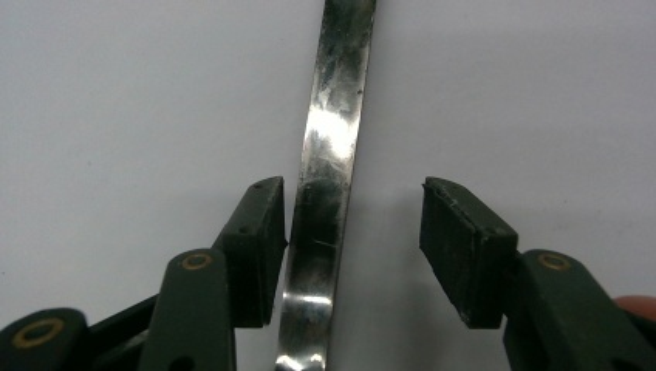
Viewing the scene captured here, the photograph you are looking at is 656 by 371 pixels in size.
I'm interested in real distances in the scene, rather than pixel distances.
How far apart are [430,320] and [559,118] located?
80mm

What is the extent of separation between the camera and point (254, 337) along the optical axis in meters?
0.119

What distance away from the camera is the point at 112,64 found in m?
0.130

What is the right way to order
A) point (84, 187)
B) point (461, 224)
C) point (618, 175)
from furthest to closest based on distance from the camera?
point (84, 187) → point (618, 175) → point (461, 224)

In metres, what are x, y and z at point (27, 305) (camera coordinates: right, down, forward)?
(-0.117, 0.047, 0.131)

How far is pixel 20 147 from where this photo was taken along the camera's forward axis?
13.3 cm

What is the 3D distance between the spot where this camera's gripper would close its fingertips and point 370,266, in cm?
2.3

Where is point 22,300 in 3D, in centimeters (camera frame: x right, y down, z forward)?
(-11.9, 4.5, 13.1)

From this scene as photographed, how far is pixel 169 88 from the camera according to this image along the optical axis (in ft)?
0.415

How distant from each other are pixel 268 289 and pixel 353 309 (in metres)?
0.052

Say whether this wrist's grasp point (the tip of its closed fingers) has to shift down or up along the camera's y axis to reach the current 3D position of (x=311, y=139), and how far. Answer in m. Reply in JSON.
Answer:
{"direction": "up", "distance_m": 0.022}

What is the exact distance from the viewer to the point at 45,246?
131 mm

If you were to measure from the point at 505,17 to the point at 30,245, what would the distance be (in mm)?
196

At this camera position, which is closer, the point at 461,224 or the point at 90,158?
the point at 461,224

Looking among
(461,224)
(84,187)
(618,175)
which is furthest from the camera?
(84,187)

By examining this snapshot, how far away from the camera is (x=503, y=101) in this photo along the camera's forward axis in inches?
4.43

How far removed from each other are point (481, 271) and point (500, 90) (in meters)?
0.072

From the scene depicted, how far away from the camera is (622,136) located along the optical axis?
108mm

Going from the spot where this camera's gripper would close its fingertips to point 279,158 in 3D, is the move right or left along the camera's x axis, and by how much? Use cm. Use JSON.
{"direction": "left", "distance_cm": 2.6}

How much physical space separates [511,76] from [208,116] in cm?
10.7

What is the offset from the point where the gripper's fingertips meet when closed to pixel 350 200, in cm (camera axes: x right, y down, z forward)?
(-0.1, -0.1, 0.5)

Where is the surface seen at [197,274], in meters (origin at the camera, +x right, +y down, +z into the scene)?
(-0.024, 0.016, 0.061)

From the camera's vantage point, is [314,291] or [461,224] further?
[314,291]

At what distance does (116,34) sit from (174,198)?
0.225 ft

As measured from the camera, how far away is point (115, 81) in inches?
5.09

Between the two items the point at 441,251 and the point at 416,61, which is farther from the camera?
the point at 416,61

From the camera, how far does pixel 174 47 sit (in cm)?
12.7
